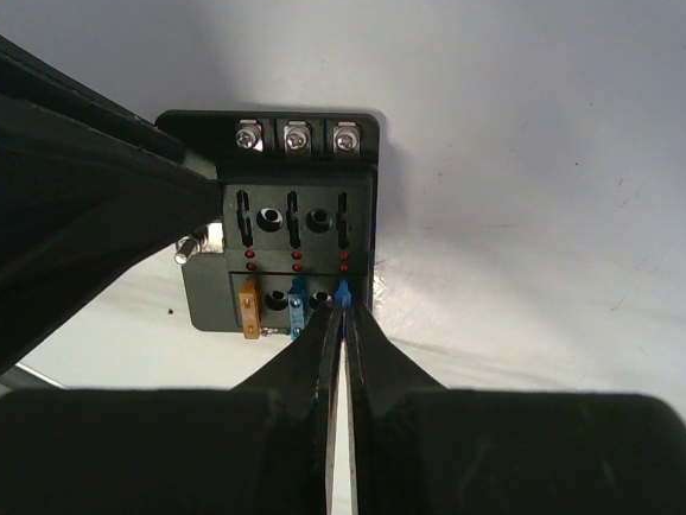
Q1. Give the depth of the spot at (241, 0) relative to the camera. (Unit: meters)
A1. 0.128 meters

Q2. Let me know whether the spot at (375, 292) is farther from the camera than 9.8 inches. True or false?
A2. false

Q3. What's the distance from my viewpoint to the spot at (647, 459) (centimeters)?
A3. 3.0 centimeters

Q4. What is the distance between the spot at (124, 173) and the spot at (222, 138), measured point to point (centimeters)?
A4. 4.8 centimeters

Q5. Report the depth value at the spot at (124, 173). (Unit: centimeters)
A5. 10.1 centimeters

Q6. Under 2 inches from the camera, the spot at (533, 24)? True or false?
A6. false

